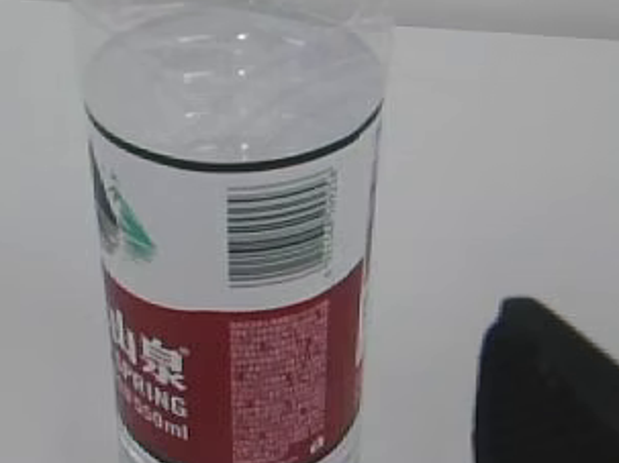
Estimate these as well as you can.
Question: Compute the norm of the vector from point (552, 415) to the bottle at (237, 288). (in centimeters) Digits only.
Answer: 10.9

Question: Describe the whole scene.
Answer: A clear water bottle stands on a plain, whitish surface, with its top cut off by the edge of the photo. Its label is white above and dark red below, with a barcode, Chinese characters and the text 550ml. A black, blurry shape, probably part of the gripper, comes in at the lower right.

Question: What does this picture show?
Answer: A clear bottle of water with a white and dark red label stands on a pale surface, with a dark shape at the lower right edge.

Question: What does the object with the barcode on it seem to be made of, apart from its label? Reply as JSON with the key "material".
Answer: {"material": "clear plastic"}

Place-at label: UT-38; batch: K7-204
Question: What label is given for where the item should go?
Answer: The item should go to UT-38.

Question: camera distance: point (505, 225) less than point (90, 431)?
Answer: no

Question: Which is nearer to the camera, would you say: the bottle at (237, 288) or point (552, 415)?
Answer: point (552, 415)

